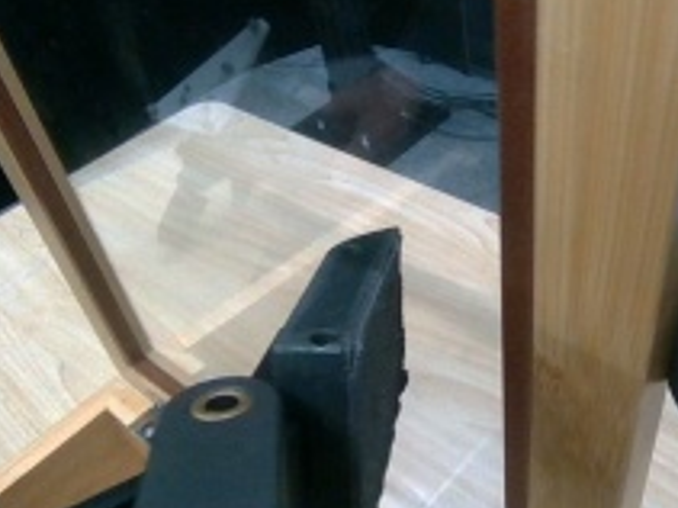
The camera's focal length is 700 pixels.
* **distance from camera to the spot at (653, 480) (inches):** 12
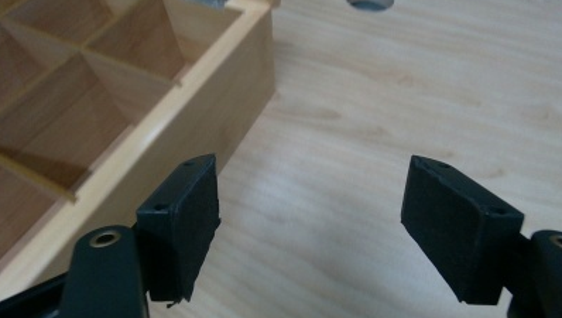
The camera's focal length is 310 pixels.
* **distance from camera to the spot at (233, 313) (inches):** 6
